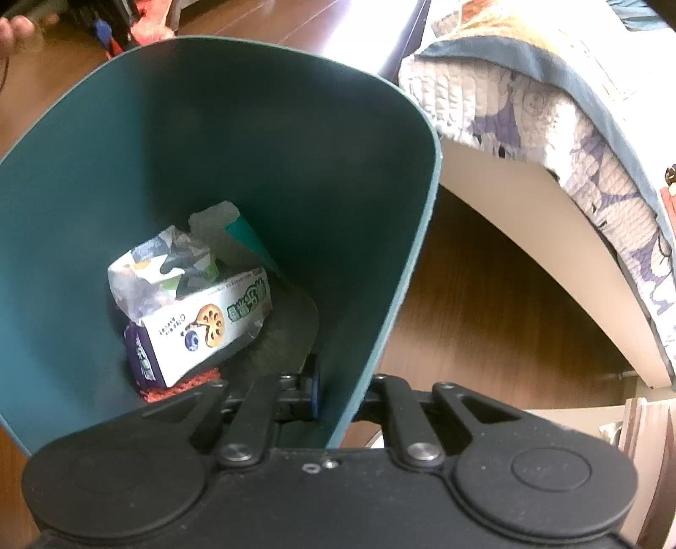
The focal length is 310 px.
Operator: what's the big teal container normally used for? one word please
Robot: trash
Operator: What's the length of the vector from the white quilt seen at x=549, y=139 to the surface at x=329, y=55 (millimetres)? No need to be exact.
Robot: 622 mm
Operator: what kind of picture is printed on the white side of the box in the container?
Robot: a round cookie and a blueberry
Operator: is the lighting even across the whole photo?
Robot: no, the top right is very bright and washed out while other areas are darker.
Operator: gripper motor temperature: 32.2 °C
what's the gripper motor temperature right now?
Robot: the gripper motor is at 32.2 °C.
